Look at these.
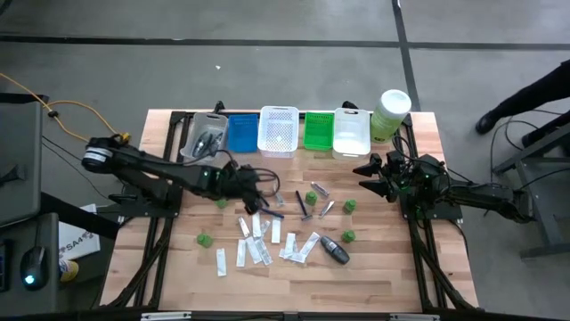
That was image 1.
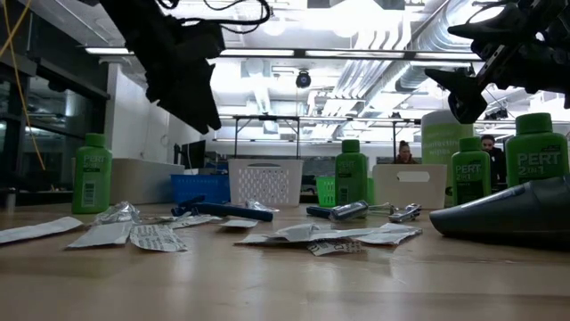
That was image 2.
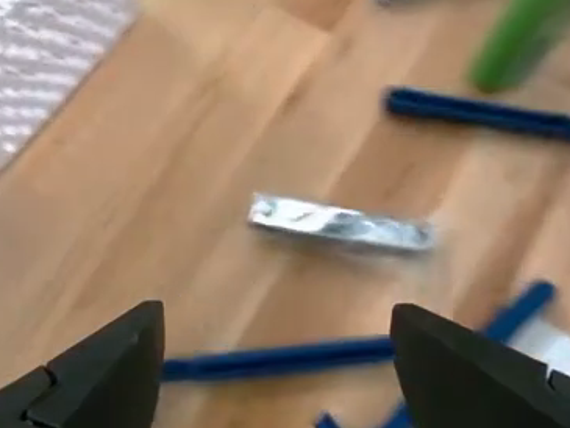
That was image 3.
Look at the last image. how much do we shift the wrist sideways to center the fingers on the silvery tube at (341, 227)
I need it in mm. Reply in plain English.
37 mm right, more or less.
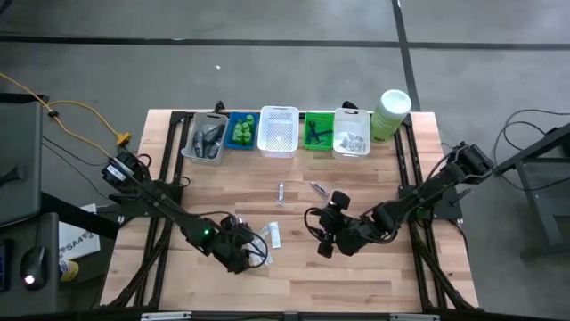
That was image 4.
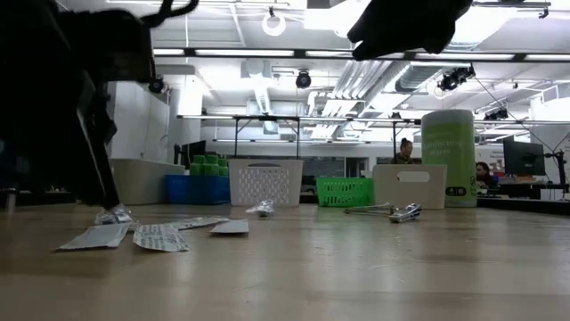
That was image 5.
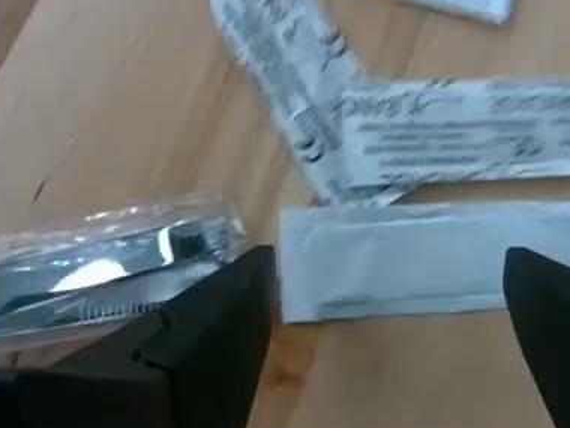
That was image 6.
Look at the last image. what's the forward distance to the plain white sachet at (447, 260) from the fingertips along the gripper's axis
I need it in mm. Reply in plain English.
Around 17 mm forward.
